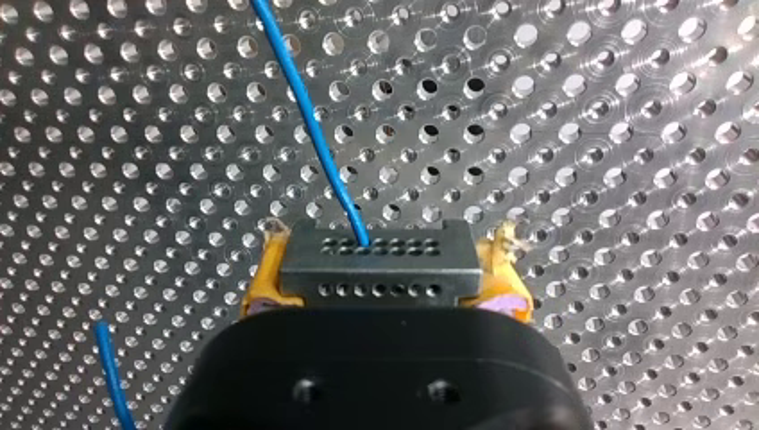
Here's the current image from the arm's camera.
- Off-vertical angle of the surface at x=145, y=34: 90°
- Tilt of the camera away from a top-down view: 31°
